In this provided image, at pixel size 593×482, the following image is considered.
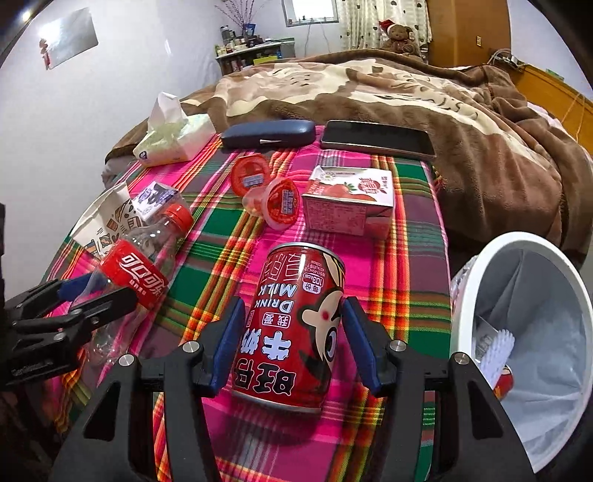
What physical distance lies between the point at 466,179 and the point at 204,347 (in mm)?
540

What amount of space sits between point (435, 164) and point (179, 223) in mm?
485

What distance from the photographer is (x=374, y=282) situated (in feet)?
0.517

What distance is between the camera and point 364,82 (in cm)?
70.9

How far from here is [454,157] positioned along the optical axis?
378mm

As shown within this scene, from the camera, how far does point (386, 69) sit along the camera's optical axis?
871 mm

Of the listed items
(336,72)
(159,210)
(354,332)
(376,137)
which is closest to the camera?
(354,332)

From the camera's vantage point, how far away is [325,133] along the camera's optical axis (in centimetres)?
29.3

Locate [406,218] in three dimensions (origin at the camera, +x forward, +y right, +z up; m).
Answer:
(0.189, 0.106, 0.025)

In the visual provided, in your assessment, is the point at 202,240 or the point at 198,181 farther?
the point at 198,181

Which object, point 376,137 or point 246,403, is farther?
point 376,137

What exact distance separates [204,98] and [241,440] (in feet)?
3.100

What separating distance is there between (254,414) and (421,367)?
10.6 centimetres

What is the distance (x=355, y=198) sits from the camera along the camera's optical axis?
165 millimetres

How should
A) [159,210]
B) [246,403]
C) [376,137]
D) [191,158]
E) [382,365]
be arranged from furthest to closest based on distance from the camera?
1. [191,158]
2. [376,137]
3. [159,210]
4. [246,403]
5. [382,365]

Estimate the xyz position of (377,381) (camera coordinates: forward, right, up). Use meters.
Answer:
(0.063, 0.029, -0.045)

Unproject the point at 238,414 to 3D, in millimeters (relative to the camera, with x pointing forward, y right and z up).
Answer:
(113, -33, -106)

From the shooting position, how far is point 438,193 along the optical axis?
320 mm

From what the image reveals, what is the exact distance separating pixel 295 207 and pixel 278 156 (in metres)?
0.117

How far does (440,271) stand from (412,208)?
0.071 metres

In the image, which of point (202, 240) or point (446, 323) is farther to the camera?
point (202, 240)

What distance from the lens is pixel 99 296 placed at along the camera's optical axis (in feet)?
0.343

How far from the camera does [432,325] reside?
0.128 metres
